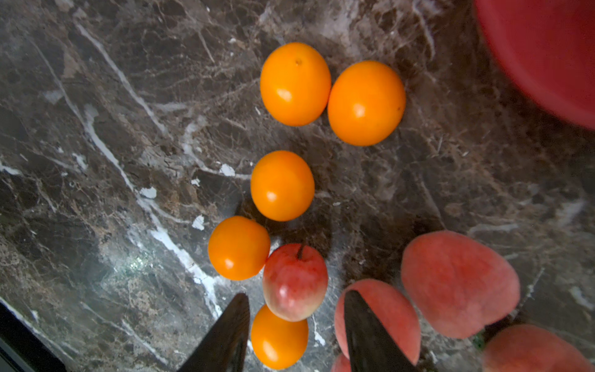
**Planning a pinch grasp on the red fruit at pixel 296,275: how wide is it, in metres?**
about 0.033 metres

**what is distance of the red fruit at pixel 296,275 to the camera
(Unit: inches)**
about 4.0 inches

